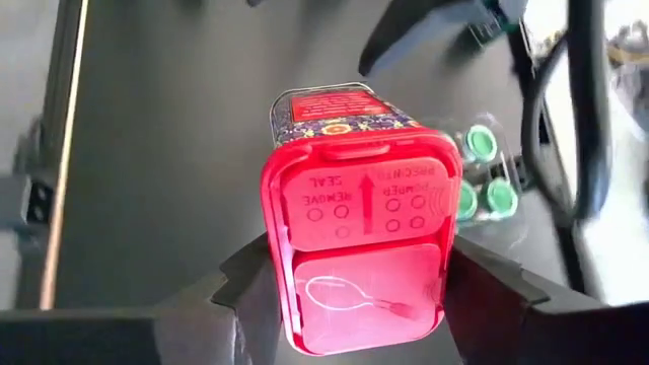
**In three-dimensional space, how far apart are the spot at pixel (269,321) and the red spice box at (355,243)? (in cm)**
roughly 3.1 cm

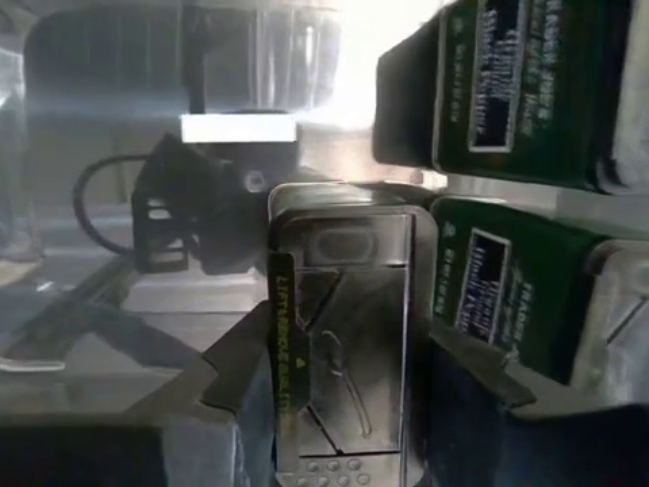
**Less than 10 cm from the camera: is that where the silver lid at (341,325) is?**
yes

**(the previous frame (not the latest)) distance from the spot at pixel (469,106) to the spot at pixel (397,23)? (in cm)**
roughly 42.7 cm

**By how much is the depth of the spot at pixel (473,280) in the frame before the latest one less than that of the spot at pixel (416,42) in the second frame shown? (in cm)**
7.5 cm

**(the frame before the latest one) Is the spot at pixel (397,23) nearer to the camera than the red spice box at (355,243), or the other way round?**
the red spice box at (355,243)

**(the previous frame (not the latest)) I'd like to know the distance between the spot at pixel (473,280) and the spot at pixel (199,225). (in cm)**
roughly 35.0 cm

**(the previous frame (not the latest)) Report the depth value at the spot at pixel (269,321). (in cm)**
roughly 8.7 cm

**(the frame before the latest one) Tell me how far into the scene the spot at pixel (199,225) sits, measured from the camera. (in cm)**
roughly 37.6 cm

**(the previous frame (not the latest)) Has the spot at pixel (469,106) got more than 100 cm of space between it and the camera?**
no

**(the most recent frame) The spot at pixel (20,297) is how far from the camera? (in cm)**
roughly 15.1 cm

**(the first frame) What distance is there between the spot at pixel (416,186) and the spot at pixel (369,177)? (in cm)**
roughly 1.2 cm

